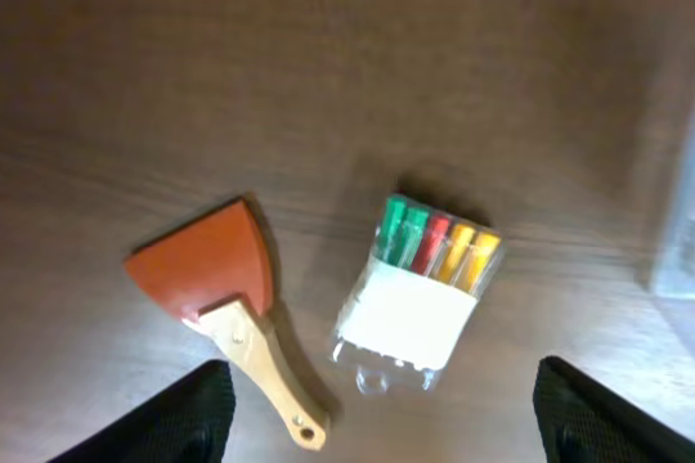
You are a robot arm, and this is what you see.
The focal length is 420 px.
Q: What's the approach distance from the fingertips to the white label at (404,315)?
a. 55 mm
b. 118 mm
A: b
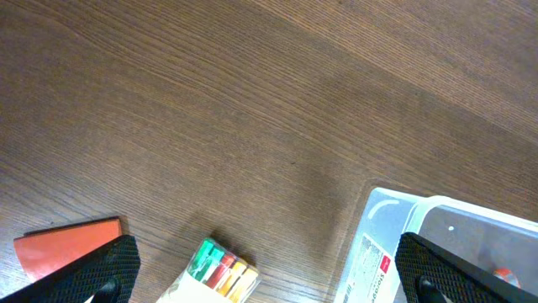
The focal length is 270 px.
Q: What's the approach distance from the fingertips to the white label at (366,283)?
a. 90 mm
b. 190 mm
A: a
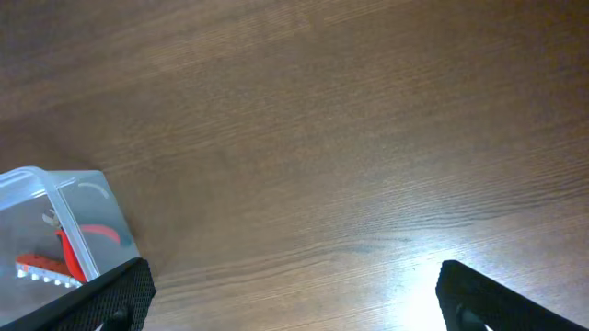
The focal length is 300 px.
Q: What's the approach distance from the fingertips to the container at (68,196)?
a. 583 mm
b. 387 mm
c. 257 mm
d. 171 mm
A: d
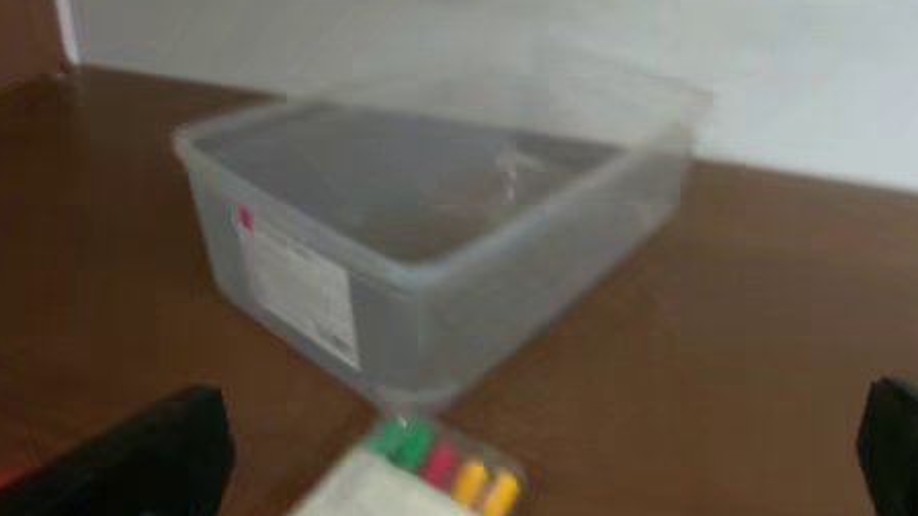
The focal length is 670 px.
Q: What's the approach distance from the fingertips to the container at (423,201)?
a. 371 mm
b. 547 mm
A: a
